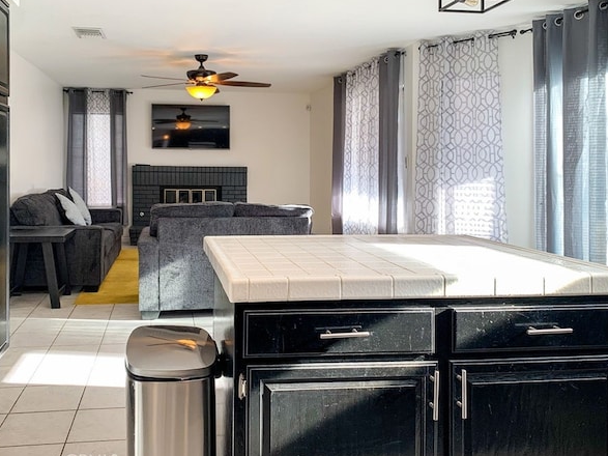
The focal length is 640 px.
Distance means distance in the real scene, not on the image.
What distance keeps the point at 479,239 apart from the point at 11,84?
18.1 ft

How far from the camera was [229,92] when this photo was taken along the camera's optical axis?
32.0 ft

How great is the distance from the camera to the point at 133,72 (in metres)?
7.81

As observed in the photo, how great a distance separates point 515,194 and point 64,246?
389 centimetres

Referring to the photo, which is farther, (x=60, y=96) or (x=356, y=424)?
(x=60, y=96)

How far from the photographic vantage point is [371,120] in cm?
705

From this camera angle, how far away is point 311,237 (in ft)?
7.83

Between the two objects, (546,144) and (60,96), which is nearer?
(546,144)

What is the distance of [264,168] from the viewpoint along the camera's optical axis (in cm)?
998

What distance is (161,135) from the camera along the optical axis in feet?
31.5

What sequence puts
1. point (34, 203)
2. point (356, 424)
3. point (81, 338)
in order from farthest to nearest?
point (34, 203)
point (81, 338)
point (356, 424)

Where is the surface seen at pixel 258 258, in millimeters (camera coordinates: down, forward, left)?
(84, 1765, 125)

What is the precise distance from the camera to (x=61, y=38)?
593cm

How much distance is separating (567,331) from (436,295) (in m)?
0.34

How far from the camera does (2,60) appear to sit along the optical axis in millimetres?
3458

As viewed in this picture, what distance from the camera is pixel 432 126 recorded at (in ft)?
19.3

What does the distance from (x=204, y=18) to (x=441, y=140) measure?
7.64 ft

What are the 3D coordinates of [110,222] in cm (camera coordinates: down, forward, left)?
(-7, 822, 247)

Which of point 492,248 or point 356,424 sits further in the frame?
point 492,248

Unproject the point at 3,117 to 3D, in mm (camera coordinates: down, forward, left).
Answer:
(-590, 3434, 1605)

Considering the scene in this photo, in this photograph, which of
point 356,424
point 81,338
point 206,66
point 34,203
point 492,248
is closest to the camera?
point 356,424

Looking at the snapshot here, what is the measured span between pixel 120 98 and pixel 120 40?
3.47 metres

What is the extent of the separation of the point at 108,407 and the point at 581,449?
2.12 meters
